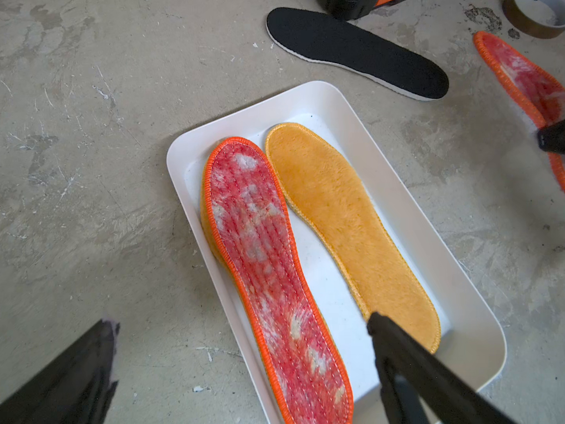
The fingertips would draw level with the storage box seen at 322,95 after a forward move of 9.0 inches.
Per the wrist feed, pointing the jaws at the storage box seen at 322,95 needs a move up.
The gripper's remaining advance to be level with the orange-yellow insole seen at 342,219 is 5.8 inches.
Measured at the fingertips, my distance to the red-white insole seen at 257,239 is 5.4 inches.
To line up with the storage box seen at 322,95, the gripper must shift right.
